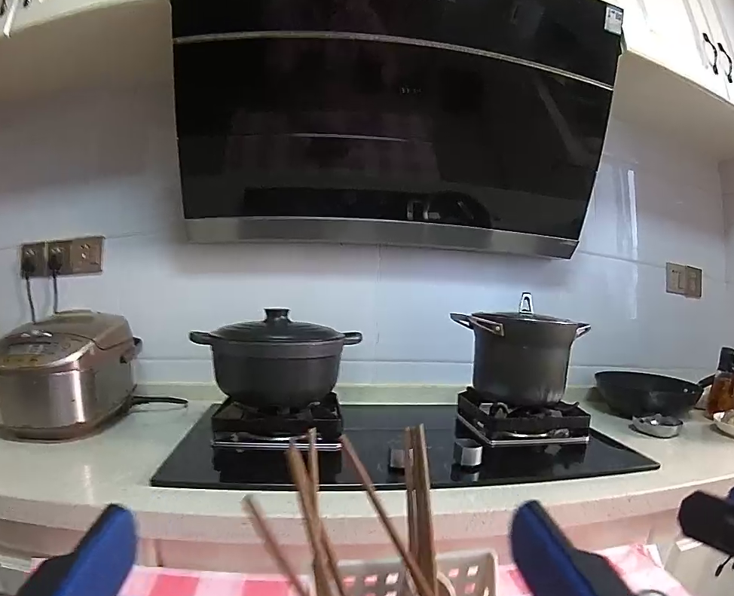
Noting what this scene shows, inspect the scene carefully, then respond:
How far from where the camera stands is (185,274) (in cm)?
104.2

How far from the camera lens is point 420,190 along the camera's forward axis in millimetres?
961

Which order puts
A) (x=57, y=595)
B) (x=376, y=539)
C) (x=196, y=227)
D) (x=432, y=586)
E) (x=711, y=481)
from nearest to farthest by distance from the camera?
(x=57, y=595) → (x=432, y=586) → (x=376, y=539) → (x=711, y=481) → (x=196, y=227)

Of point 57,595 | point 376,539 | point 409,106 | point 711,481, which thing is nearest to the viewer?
point 57,595

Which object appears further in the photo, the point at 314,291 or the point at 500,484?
the point at 314,291

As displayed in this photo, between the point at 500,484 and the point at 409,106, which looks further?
the point at 409,106

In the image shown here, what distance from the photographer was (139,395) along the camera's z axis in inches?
39.55

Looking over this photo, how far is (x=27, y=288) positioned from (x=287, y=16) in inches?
35.79

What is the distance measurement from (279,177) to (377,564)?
2.542 ft

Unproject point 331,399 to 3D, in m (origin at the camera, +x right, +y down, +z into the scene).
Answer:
(-0.064, 0.186, 0.839)

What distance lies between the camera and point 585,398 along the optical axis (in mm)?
1130

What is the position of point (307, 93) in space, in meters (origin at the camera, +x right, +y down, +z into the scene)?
(-0.104, -0.397, 0.832)

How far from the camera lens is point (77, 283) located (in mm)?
1004

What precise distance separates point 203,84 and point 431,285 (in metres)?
0.682

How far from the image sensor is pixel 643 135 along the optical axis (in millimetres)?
1203

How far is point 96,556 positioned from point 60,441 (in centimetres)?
77.0

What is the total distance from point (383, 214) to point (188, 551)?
0.744 m

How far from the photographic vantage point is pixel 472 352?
44.64 inches

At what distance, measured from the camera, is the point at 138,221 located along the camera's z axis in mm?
1025

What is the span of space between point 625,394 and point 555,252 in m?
0.375

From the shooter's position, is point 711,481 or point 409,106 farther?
point 409,106

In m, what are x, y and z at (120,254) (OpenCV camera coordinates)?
(-0.592, -0.126, 1.020)

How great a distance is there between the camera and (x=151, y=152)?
102.6 cm
